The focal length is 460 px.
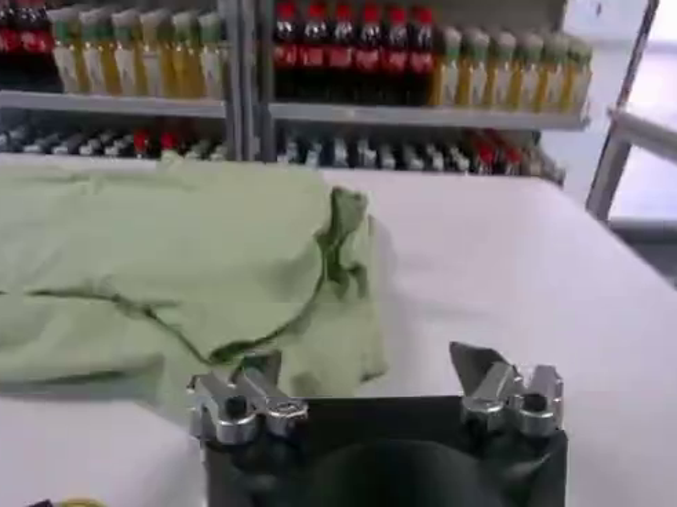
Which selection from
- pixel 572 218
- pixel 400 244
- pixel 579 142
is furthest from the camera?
pixel 579 142

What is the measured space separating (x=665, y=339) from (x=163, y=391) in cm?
31.9

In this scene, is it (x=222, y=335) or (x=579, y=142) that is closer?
(x=222, y=335)

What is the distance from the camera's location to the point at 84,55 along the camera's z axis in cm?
118.7

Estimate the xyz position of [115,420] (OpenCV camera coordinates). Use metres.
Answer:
(-0.109, 0.082, 0.225)

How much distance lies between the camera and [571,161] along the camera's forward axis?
1824mm

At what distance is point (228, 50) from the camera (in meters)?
1.09

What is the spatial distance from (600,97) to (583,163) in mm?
258

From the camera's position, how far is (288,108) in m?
1.21

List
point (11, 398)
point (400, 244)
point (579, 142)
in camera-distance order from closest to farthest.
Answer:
point (11, 398) → point (400, 244) → point (579, 142)

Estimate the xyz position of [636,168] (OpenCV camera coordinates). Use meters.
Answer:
(1.330, -0.379, 1.971)

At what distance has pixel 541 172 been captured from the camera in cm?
131.3

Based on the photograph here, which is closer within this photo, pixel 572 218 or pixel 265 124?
pixel 572 218

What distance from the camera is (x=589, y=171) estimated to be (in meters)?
1.84

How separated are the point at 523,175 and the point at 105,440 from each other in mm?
1326

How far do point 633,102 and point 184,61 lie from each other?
5.732 feet

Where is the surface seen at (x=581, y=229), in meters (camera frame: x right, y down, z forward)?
(0.247, -0.025, 0.452)

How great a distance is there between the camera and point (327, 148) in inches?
55.88

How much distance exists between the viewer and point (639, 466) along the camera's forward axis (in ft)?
0.69

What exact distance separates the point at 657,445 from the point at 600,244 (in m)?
0.25

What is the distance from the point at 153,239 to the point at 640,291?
392 millimetres

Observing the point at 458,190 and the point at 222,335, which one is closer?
the point at 222,335

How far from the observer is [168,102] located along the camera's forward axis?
3.961 ft
